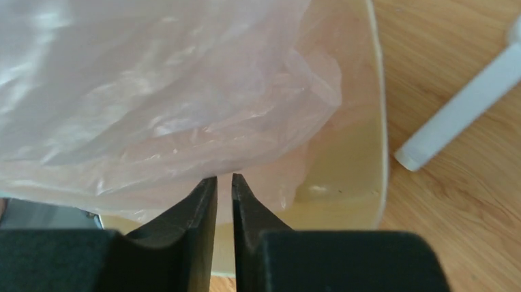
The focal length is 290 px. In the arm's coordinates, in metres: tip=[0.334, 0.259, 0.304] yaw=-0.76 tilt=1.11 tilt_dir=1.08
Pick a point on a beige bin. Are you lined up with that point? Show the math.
Beige bin: at (339, 199)
Spot straight below the gripper: (331, 187)
Gap right in the picture ≈ 0.010 m
Gap up in the picture ≈ -0.014 m
Picture right, in the arm's axes = (cos(yaw), sin(yaw)) = (cos(-0.76), sin(-0.76)) = (0.725, -0.689)
Picture up, in the arm's axes = (-sin(yaw), cos(yaw)) = (0.689, 0.725)
Move = gap right · picture right + gap up · picture up = 0.010 · (0.725, -0.689) + (-0.014) · (0.689, 0.725) = (-0.002, -0.017) m
New position = tip + move = (0.334, 0.259) + (-0.002, -0.017) = (0.332, 0.242) m
Length of the move = √((-0.002)² + (-0.017)²) = 0.017 m
Lined up (within 0.02 m)? 0.017 < 0.02, so yes
